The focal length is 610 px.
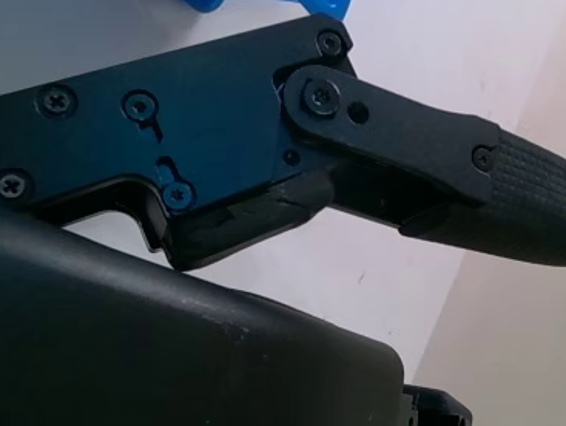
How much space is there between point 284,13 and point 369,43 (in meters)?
0.08

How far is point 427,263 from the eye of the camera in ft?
1.66

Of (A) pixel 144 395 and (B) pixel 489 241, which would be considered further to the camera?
(B) pixel 489 241

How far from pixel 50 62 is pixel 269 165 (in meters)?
0.17

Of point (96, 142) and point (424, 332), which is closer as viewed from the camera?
point (96, 142)

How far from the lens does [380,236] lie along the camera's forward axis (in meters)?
0.44

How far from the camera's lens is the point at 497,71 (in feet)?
1.72

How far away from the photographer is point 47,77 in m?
0.22

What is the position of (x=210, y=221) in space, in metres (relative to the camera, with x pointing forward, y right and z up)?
(0.082, -0.009, -0.001)

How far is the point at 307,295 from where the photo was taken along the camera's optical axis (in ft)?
1.26

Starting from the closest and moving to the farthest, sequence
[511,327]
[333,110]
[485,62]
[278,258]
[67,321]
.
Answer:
1. [67,321]
2. [333,110]
3. [278,258]
4. [485,62]
5. [511,327]

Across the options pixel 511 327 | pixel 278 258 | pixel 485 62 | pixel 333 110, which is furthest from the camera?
pixel 511 327

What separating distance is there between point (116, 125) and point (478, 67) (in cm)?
46.9

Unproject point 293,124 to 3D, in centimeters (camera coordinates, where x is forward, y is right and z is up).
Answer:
(8.3, 0.2, 1.2)

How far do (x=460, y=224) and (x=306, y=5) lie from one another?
148 millimetres

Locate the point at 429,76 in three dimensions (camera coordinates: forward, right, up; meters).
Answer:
(0.435, 0.108, 0.101)

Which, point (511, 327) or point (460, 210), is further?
point (511, 327)

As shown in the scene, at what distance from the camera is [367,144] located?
0.276 feet

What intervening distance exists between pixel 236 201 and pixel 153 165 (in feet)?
0.04

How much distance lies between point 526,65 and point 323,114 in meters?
0.56

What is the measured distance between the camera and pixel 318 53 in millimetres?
89

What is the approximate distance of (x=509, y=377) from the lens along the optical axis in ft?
2.33

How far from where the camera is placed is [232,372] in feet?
0.23
